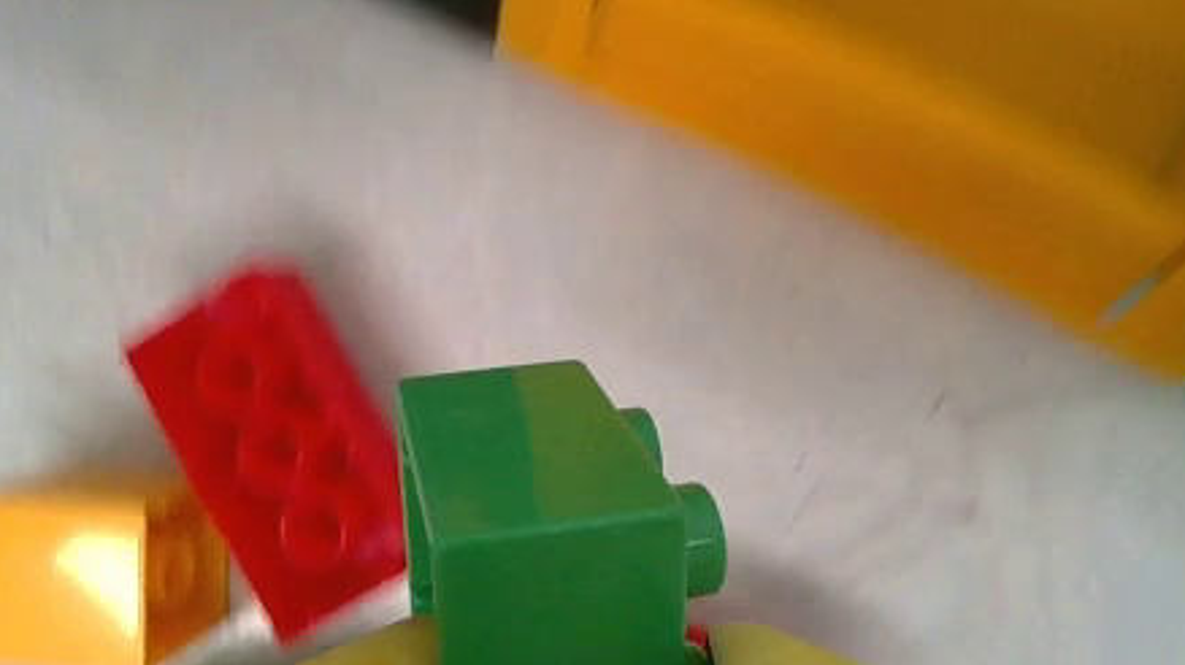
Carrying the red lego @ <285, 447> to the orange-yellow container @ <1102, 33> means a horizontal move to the right in the frame.
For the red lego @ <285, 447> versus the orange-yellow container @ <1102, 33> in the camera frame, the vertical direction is down.
